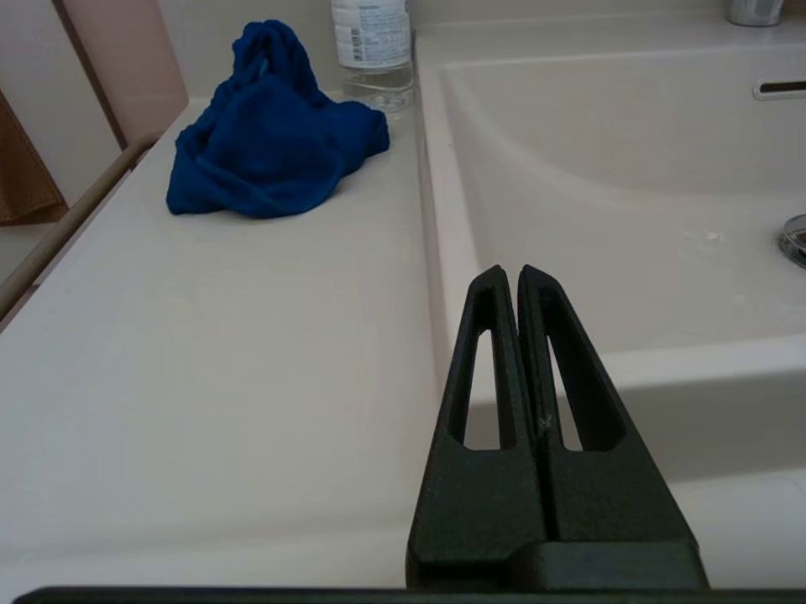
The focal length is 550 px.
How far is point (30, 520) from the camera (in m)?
0.198
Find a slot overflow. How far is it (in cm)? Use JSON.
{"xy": [792, 86], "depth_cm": 45.0}
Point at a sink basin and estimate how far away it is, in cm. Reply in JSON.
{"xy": [682, 167], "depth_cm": 46.8}
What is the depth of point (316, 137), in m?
0.353
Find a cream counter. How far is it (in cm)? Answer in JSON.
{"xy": [179, 361], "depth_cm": 25.6}
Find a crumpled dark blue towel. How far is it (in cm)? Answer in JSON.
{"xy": [267, 134], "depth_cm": 34.6}
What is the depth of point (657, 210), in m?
0.466
